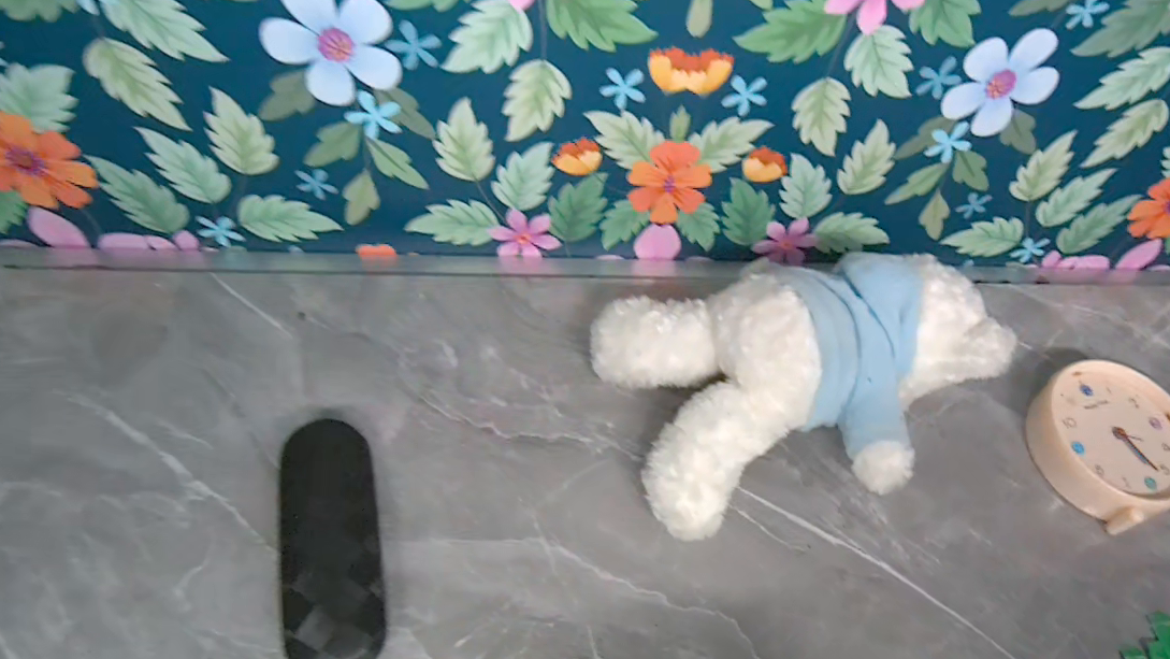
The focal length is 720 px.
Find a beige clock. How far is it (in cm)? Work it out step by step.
Location: (1110, 432)
Edge pixels: (1079, 363), (1146, 519)
Span in the image = √((1146 - 1079)² + (519 - 363)²) = 170 px
Actual span ≈ 12.9 cm
Depth = focal length · actual span / span in the image = 720 · 12.9 / 170 = 54.6 cm
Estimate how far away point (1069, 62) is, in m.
0.56
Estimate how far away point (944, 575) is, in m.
0.53
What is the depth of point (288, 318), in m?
0.58
